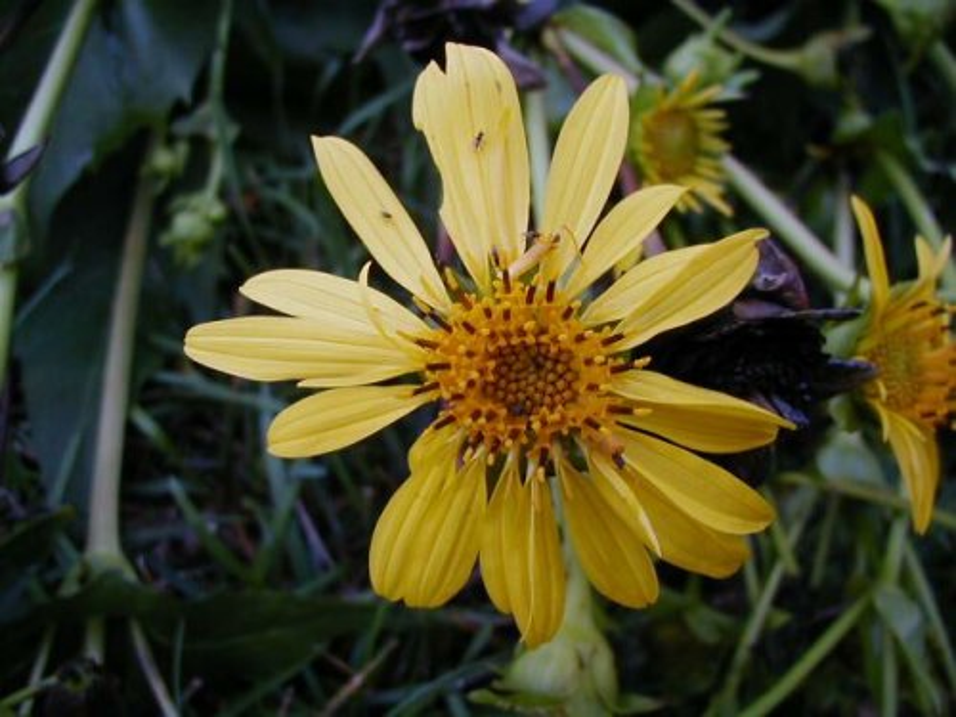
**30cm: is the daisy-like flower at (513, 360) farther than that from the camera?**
no

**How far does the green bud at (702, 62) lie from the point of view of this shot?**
27.3cm

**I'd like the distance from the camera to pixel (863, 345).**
23.9cm

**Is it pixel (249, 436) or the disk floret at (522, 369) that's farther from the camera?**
pixel (249, 436)

